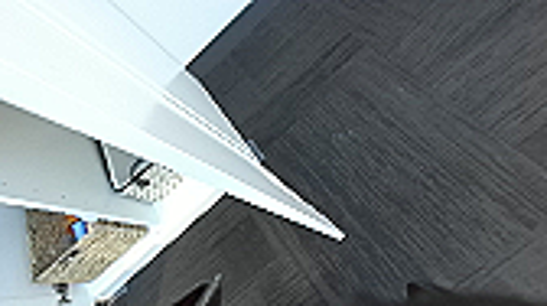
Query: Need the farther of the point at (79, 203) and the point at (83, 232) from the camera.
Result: The point at (83, 232) is more distant.
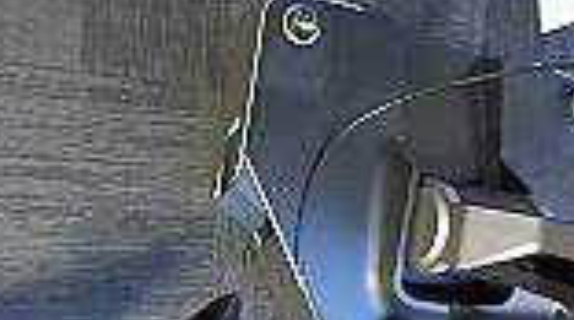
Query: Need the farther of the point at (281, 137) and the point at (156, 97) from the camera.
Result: The point at (156, 97) is more distant.
